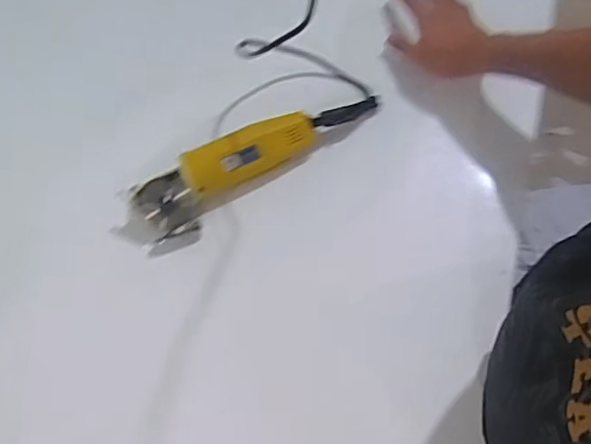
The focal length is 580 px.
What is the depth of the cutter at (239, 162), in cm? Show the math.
Edge pixels: (147, 245), (374, 95)
Actual span across the view ≈ 34.9 cm
Span in the image = √((374 − 147)² + (245 − 95)²) = 272 px
Distance from the camera = focal length × actual span ÷ span in the image = 580 × 34.9 ÷ 272 = 74.4 cm
